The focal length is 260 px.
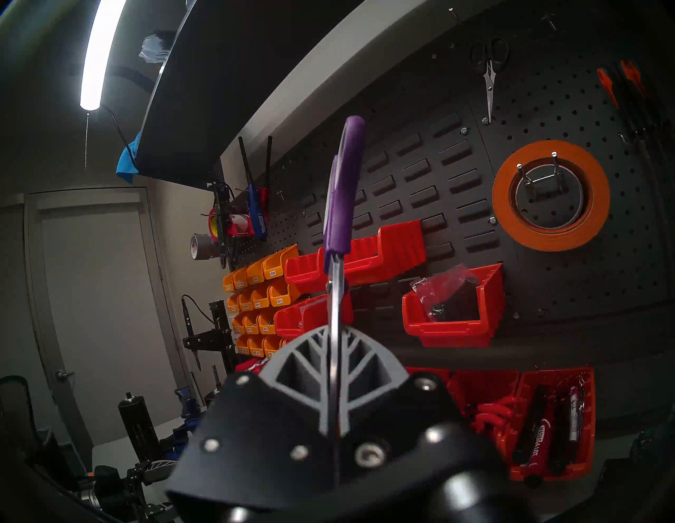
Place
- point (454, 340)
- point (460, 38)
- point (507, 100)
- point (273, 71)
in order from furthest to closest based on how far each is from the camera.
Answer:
point (273, 71), point (460, 38), point (507, 100), point (454, 340)

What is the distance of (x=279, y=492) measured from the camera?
4.3 cm

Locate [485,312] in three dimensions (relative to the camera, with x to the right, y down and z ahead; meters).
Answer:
(0.161, 0.056, 0.257)

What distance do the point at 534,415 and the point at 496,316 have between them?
0.133 meters

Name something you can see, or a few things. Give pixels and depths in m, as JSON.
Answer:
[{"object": "double-prong hook", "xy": [540, 179], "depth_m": 0.311}]

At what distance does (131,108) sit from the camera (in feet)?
5.474

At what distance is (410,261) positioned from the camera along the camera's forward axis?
0.406 metres

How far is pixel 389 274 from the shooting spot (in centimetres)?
36.1

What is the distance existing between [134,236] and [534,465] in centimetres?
271.3

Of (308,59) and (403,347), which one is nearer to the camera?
(403,347)

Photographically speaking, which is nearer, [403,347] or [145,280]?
[403,347]

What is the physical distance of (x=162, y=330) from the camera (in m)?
2.057

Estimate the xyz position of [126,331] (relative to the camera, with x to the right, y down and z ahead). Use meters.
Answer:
(-1.673, 0.586, 1.859)

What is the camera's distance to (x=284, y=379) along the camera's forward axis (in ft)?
0.286

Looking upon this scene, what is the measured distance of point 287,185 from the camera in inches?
27.93

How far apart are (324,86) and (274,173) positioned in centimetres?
29.7

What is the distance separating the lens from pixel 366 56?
604 mm

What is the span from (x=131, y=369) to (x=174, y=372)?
0.355 metres
